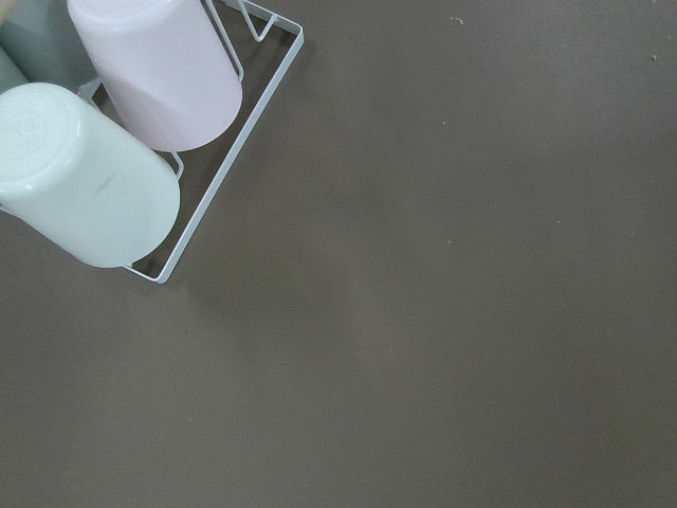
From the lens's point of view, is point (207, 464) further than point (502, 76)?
No

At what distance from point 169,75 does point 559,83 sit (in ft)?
1.00

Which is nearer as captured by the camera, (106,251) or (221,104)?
(106,251)

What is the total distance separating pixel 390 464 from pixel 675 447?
20.0 centimetres

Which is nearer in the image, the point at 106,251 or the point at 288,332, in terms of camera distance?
the point at 106,251

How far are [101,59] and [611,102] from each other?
0.37m

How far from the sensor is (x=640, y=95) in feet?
1.29

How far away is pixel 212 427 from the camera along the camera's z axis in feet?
1.14

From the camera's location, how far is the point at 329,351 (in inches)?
14.02

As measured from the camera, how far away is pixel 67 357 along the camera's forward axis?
35.7 centimetres

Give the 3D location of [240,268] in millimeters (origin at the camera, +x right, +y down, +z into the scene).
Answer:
(-74, 8, 368)

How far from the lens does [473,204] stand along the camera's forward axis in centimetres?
37.6

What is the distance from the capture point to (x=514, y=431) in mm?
345

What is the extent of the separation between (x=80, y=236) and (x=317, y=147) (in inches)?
7.64

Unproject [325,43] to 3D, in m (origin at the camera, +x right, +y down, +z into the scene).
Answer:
(-0.011, -0.174, 0.403)

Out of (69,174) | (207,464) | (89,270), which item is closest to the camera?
(69,174)

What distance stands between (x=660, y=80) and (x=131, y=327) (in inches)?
17.94

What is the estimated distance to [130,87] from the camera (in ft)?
0.82

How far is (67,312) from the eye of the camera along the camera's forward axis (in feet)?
1.19

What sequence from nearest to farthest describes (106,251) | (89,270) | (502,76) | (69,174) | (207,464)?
1. (69,174)
2. (106,251)
3. (207,464)
4. (89,270)
5. (502,76)

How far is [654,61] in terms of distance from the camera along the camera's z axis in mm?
398

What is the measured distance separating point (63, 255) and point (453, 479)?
12.87 inches

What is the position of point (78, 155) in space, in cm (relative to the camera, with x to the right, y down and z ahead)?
(-11.5, -4.5, 21.7)
